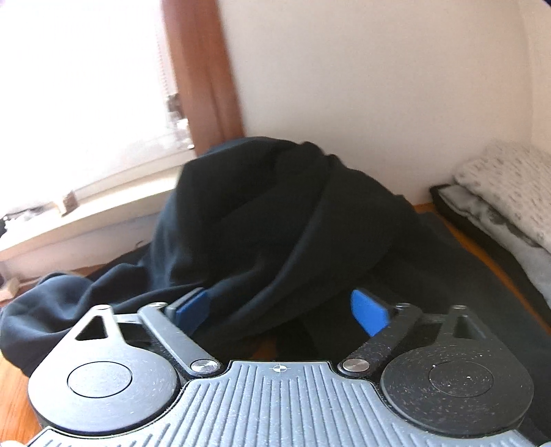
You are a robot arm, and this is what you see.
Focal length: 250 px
Input: Which of the point at 72,195 or the point at 400,239 is the shorter distance from the camera?
Output: the point at 400,239
Input: Which of the point at 444,214 or the point at 434,347 is the shorter distance from the camera?
Output: the point at 434,347
Input: Which of the point at 106,199 or the white wall at 378,86 is the shorter distance from the camera?
Output: the white wall at 378,86
Input: What's the distance to the point at 435,43 from the camera position in inches? A rough figure will do.
Output: roughly 11 inches
Input: What's the z-distance of the point at 473,83 from the camera in inches? A rough figure will do.
Output: roughly 12 inches
Input: Find the distance between the point at 106,199 and the white wall at 378,86. Use inches. A rough figure will do.
Output: roughly 18 inches
